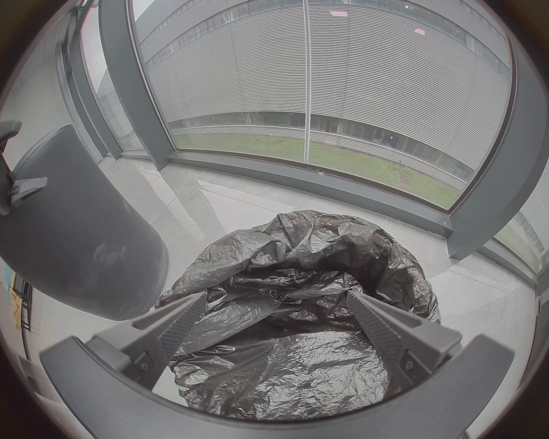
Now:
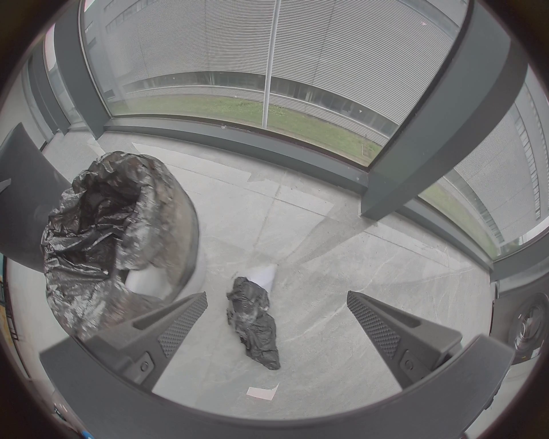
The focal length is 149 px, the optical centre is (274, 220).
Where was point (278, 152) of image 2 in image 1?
[381, 202]
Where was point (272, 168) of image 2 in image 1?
[374, 217]
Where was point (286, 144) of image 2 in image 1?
[384, 194]
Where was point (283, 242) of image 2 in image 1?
hidden
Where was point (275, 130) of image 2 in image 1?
[373, 180]
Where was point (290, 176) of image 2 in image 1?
[390, 224]
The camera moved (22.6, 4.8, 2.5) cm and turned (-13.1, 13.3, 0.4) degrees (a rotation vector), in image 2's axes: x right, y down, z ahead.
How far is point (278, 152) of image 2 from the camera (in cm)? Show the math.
Match in image 1: (381, 202)
Lens distortion: too large to triangulate
Estimated depth ≈ 42.5 cm
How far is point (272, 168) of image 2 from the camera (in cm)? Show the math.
Match in image 1: (374, 217)
Lens distortion: too large to triangulate
Estimated depth ≈ 46.2 cm
